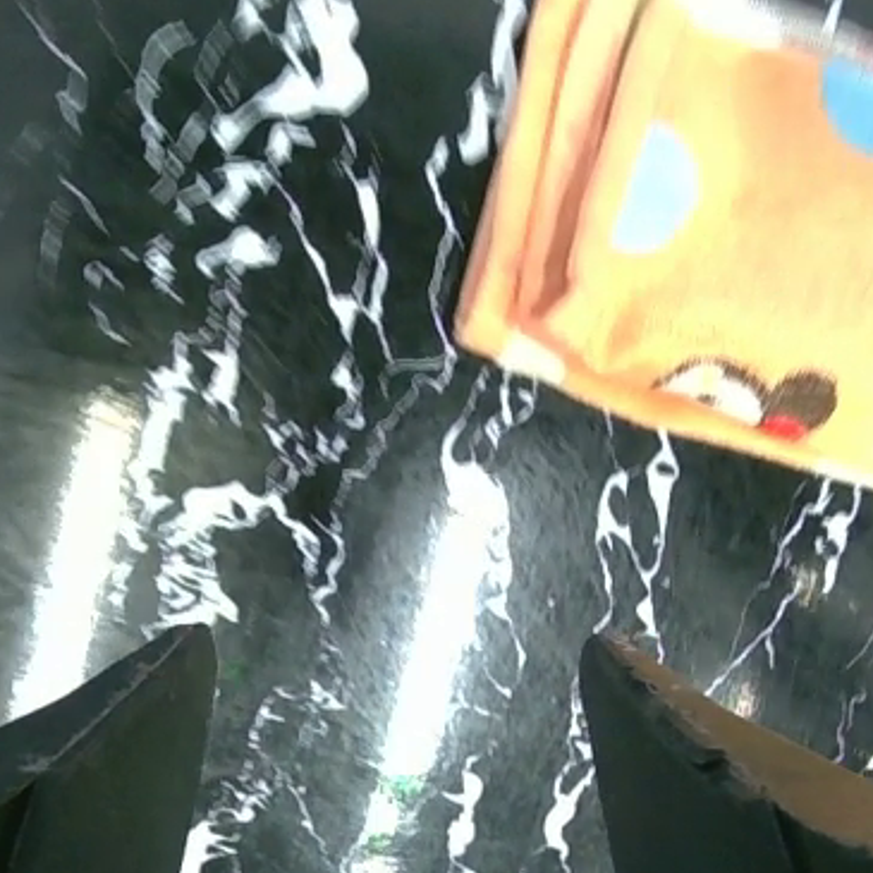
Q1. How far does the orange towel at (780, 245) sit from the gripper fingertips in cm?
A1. 20.2

